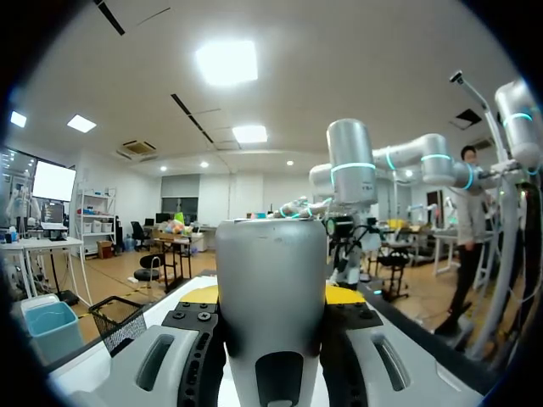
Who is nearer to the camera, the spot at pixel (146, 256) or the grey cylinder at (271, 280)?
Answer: The grey cylinder at (271, 280).
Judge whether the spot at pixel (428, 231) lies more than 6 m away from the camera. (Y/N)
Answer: N.
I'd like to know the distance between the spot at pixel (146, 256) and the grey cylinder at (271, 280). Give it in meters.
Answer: About 1.75 m.
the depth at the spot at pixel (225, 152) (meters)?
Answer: About 3.86 m.
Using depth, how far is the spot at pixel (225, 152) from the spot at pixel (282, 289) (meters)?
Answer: About 4.19 m.
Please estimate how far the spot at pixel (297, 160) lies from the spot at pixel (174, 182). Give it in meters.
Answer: About 3.79 m.
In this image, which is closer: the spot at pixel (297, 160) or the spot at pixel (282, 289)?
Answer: The spot at pixel (282, 289).
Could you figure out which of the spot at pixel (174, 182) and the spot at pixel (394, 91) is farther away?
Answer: The spot at pixel (174, 182).
